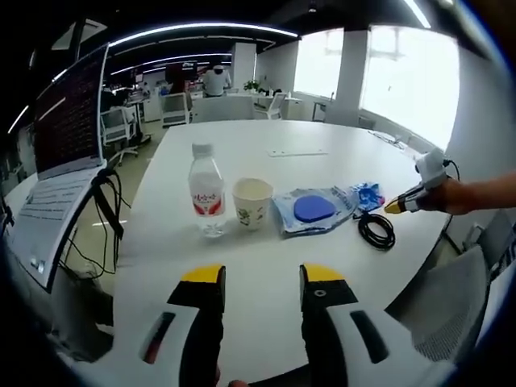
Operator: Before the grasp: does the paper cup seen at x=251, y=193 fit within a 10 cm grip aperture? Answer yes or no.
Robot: Yes.
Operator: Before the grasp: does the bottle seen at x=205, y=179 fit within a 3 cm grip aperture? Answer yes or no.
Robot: No.
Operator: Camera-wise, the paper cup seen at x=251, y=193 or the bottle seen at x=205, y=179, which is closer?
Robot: bottle
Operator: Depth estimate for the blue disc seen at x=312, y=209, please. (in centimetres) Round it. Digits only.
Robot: 37
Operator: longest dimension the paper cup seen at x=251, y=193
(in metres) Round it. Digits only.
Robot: 0.09
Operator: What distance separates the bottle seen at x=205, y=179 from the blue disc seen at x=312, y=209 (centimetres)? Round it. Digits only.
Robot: 24
